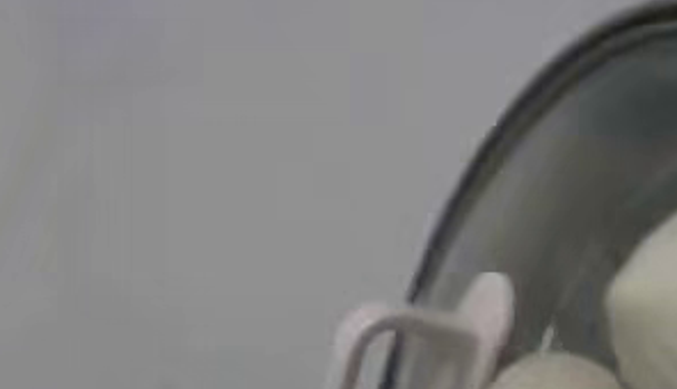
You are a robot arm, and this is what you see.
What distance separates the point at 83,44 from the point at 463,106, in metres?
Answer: 0.284
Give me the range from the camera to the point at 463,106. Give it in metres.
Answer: 0.590
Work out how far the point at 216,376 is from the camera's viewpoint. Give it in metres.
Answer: 0.557
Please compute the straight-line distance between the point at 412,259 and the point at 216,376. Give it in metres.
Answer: 0.173
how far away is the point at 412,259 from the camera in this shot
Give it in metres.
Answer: 0.583
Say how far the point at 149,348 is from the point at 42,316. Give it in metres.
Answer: 0.084
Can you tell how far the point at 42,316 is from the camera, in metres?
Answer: 0.529
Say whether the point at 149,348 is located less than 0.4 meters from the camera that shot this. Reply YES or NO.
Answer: NO
